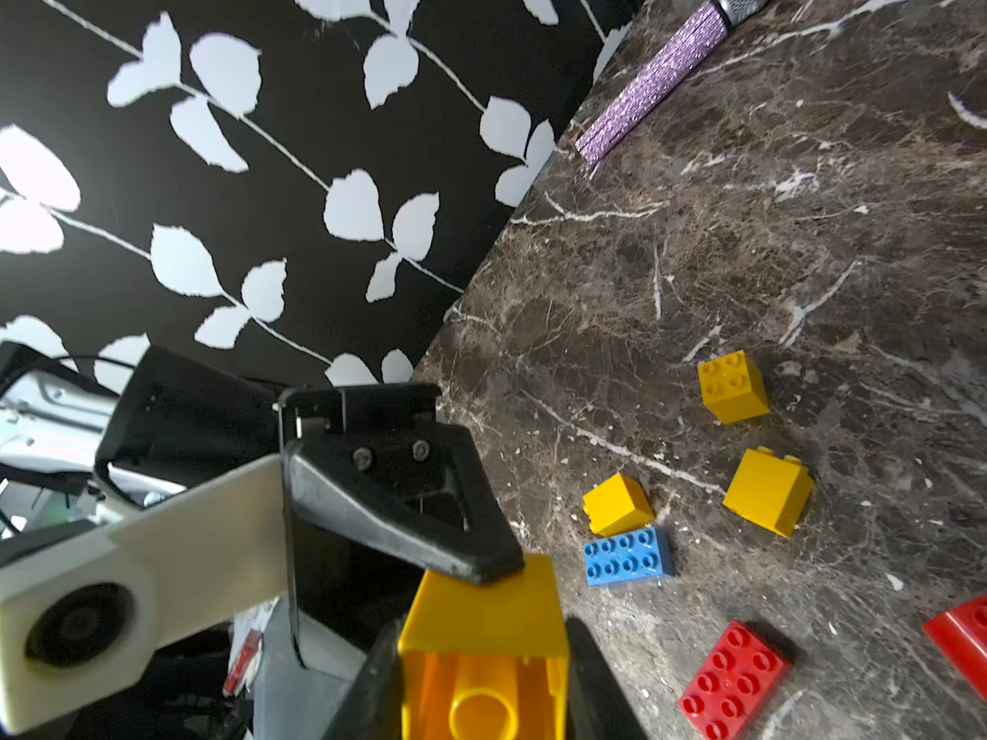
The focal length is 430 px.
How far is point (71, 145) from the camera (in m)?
0.519
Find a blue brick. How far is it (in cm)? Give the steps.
Location: (625, 556)
Edges: (585, 561), (669, 549)
Size in the image = √((669 − 585)² + (561 − 549)²) = 85 px
Actual size ≈ 6.5 cm
Distance from the camera = focal length × actual size ÷ size in the image = 430 × 6.5 ÷ 85 = 32.9 cm
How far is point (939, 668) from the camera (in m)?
0.213
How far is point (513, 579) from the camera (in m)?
0.103
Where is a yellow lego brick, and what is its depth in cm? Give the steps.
Location: (732, 384)
Edges: (723, 356), (740, 419)
Size in the image = √((740 − 723)² + (419 − 356)²) = 65 px
Actual size ≈ 4.5 cm
Distance from the camera = focal length × actual size ÷ size in the image = 430 × 4.5 ÷ 65 = 29.8 cm
